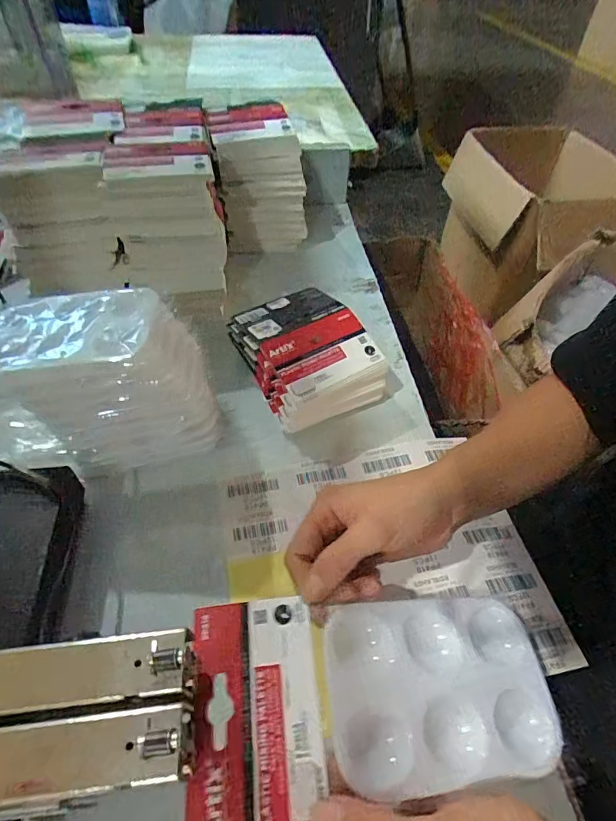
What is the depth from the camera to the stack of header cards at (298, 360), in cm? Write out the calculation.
Edge pixels: (280, 297), (346, 413)
Real size across the line of sight ~ 13.3 cm
Size in pixels = sqrt((346 - 280)**2 + (413 - 297)**2) = 133 px
Focal length ~ 450 px
Distance = focal length * real size / size in pixels = 450 * 13.3 / 133 = 45.0 cm
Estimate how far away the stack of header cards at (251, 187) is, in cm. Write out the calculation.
Edge pixels: (249, 103), (276, 252)
Real size across the line of sight ~ 20.4 cm
Size in pixels = sqrt((276 - 249)**2 + (252 - 103)**2) = 151 px
Distance = focal length * real size / size in pixels = 450 * 20.4 / 151 = 60.8 cm
